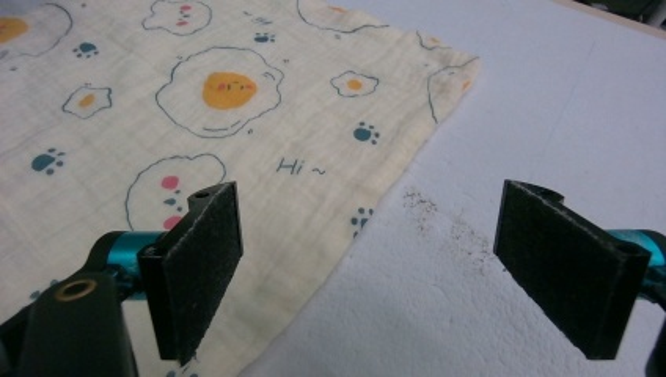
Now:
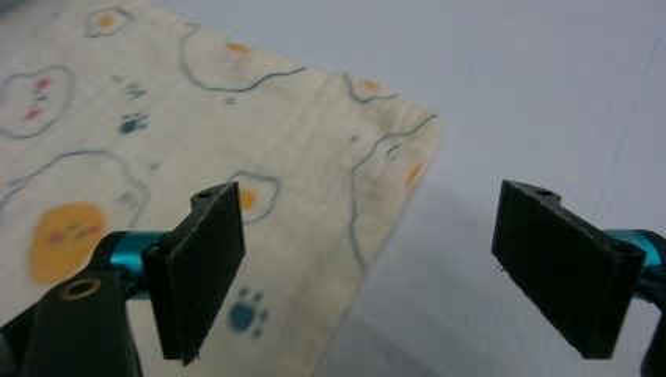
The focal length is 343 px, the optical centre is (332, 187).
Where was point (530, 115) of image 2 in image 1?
[537, 68]
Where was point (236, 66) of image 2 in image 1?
[336, 18]
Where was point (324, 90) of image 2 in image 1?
[402, 39]
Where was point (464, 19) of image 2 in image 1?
[490, 17]
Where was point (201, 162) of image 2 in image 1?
[322, 64]
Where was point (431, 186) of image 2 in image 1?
[479, 93]
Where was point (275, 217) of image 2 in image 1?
[380, 96]
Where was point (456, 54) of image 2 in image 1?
[487, 34]
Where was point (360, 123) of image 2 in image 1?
[429, 58]
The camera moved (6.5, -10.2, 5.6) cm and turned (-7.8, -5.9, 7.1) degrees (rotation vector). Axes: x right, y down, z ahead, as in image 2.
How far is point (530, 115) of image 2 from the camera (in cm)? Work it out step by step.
Match in image 1: (537, 68)
Lens distortion: small
Corrected for the turn = (537, 68) rotated by (7.8, 5.9, -7.1) degrees = (582, -29)
Shift in y = -29 - 115 = -144 px
Pixels from centre = -29 - 187 = -216 px
Depth = (focal length * move down - pixels from centre * move ahead) / shift = (343 * (-10.2) - (-216) * 5.6) / (-144) = (-3498.6 - (-1209.6)) / (-144) = -2289 / (-144) = 15.9 cm
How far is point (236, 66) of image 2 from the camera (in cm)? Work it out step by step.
Match in image 1: (336, 18)
Lens distortion: small
Corrected for the turn = (336, 18) rotated by (7.8, 5.9, -7.1) degrees = (347, -47)
Shift in y = -47 - 66 = -113 px
Pixels from centre = -47 - 187 = -234 px
Depth = (focal length * move down - pixels from centre * move ahead) / shift = (343 * (-10.2) - (-234) * 5.6) / (-113) = (-3498.6 - (-1310.4)) / (-113) = -2188.2 / (-113) = 19.4 cm
